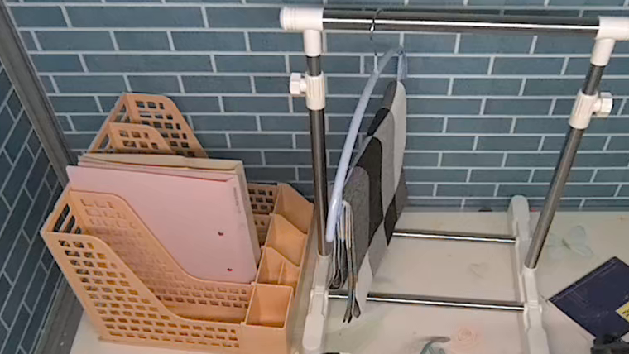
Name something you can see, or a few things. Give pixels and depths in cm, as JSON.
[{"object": "pink file folder", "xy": [202, 225], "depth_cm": 92.3}]
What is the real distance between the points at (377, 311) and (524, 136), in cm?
42.5
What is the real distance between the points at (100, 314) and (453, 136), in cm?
68.3
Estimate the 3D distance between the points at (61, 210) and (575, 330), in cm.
84.3
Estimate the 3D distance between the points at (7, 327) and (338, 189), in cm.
62.8
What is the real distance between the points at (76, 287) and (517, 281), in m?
0.736
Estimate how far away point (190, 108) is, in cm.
107.6
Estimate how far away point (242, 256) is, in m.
0.982
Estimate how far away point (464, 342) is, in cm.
104.9
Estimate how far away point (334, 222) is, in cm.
74.5
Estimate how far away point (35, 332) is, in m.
1.101
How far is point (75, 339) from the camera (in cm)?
104.5
